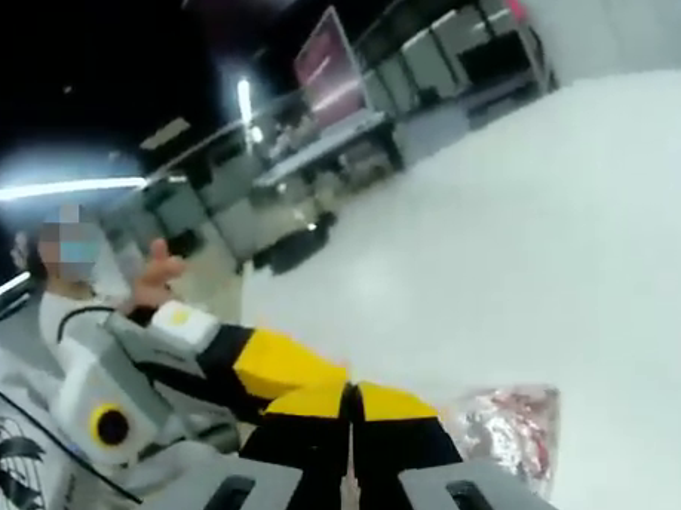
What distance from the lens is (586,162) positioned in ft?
0.899

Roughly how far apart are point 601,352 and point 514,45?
300.9 centimetres

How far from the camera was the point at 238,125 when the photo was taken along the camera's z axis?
14.479ft

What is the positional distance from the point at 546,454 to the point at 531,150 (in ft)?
1.447

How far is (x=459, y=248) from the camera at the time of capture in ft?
0.896

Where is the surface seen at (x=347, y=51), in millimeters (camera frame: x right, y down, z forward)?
(13, -377, 496)

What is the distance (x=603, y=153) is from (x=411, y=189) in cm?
31.8

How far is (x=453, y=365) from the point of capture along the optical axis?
6.42 inches

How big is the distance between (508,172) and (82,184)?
5205mm

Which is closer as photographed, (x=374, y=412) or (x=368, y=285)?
(x=374, y=412)

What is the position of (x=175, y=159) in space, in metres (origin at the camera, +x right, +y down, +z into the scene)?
(-2.630, -1.494, 4.359)

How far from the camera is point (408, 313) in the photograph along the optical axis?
0.751ft

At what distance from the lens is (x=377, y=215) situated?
1.570 feet

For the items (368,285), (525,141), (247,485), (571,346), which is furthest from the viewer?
(525,141)

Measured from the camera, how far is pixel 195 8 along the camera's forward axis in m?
0.636

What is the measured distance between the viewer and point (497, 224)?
272mm

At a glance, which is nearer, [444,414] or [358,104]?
[444,414]

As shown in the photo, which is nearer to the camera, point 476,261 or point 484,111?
point 476,261

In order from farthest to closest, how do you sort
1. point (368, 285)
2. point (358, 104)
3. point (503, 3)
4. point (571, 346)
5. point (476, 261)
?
point (503, 3)
point (358, 104)
point (368, 285)
point (476, 261)
point (571, 346)

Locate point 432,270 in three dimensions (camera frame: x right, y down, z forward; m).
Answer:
(0.079, 0.014, 0.264)

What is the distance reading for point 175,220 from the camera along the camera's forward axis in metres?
4.593

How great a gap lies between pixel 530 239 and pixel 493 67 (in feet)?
9.649

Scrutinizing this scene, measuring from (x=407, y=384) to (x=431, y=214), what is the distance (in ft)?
0.835
